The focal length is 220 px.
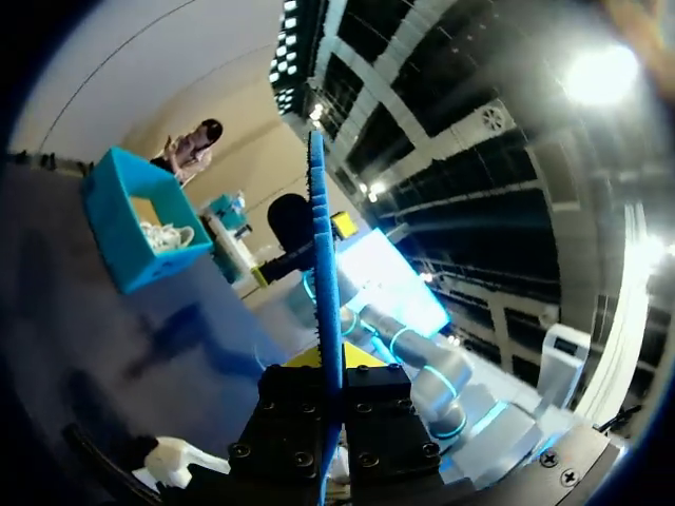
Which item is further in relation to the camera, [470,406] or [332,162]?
[332,162]

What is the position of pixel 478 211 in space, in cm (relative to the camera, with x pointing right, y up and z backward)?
(270.6, 88.9, -353.8)

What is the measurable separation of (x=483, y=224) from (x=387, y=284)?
10.223 feet

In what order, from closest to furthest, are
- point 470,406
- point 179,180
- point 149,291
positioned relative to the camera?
point 149,291 → point 470,406 → point 179,180

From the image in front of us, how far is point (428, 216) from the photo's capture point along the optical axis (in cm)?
481.7

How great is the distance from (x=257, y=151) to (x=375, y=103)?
2.95 meters

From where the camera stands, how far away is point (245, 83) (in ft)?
4.92

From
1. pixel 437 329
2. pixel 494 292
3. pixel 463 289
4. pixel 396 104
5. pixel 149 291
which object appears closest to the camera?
pixel 149 291

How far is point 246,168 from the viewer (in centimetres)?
230.5

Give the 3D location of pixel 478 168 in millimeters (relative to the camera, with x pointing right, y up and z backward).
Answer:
(2442, 1541, -3018)

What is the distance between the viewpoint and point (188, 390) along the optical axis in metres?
0.33

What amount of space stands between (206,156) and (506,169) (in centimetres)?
392.8

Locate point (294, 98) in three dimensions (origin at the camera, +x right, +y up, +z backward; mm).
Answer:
(-1147, 4521, -5064)

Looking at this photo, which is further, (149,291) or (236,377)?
(236,377)

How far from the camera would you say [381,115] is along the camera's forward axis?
3.88 meters

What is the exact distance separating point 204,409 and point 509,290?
5.25 metres

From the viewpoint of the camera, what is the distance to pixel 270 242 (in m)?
2.27

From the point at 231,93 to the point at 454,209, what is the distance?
4278 millimetres

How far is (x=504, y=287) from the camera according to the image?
378.0 cm

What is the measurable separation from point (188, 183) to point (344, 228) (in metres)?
2.79

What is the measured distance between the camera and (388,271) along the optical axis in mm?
1838

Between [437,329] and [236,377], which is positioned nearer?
[236,377]

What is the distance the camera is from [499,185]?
9.283 feet
